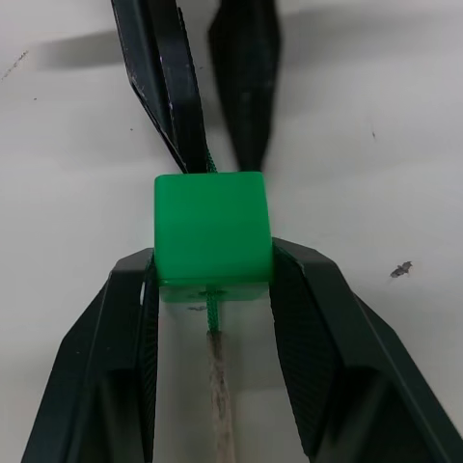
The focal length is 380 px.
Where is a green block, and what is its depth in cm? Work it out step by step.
Location: (211, 233)
Edges: (210, 174), (214, 292)
Size in the image = √((214 − 210)² + (292 − 174)²) = 118 px
Real size ≈ 2.8 cm
Depth = focal length × real size / size in the image = 380 × 2.8 / 118 = 9.0 cm
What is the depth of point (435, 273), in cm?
10.2
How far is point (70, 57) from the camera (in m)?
0.132
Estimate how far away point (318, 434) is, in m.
0.065
